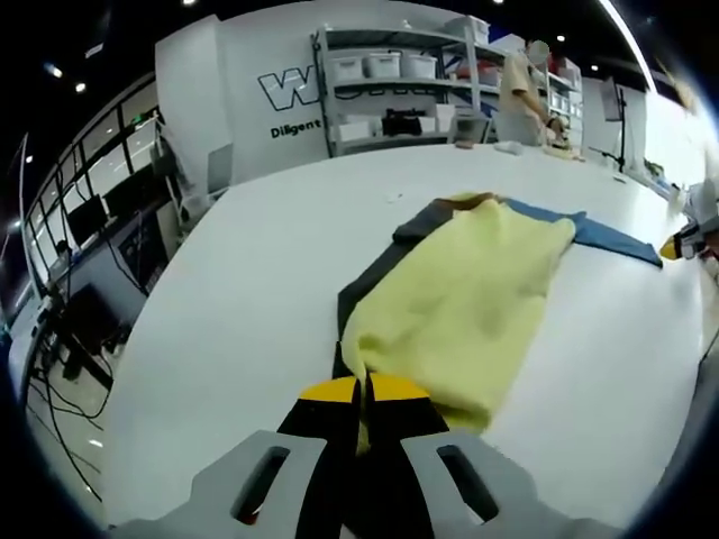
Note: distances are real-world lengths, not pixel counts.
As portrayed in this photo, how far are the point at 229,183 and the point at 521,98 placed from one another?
2146 mm

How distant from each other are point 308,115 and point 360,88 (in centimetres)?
64.1

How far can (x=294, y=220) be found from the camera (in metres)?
0.406

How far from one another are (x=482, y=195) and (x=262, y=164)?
8.043 ft

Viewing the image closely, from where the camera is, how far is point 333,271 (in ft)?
0.885

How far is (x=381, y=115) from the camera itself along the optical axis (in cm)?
227.2

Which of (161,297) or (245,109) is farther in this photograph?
(245,109)

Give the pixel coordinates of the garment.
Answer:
(461, 303)

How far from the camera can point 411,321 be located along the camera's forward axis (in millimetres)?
151

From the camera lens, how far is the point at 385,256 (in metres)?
0.278

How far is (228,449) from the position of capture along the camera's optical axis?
0.112m

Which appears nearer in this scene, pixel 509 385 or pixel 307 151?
pixel 509 385

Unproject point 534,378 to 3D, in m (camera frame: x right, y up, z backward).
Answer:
(0.126, -0.082, -0.130)

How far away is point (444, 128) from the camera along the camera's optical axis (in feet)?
6.578

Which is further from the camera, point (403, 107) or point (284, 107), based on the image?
point (403, 107)

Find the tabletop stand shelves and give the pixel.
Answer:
(393, 84)

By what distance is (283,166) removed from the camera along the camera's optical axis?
227.2 cm

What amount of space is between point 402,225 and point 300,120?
240.8 centimetres

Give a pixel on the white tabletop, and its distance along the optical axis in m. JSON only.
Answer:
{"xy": [247, 292], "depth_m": 0.257}

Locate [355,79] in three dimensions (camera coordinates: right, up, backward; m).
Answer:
(-0.078, 1.603, -1.545)
